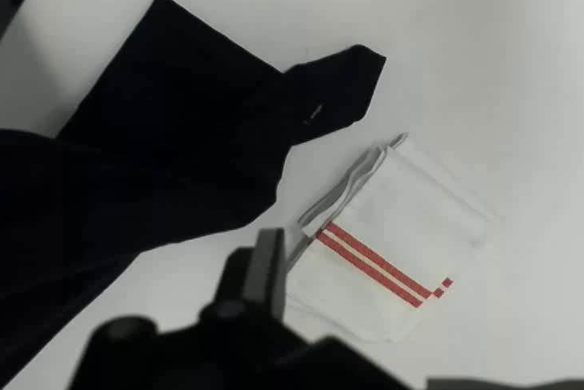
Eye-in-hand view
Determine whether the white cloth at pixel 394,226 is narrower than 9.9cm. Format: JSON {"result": false}
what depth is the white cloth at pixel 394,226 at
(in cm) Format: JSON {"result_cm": 56.2}
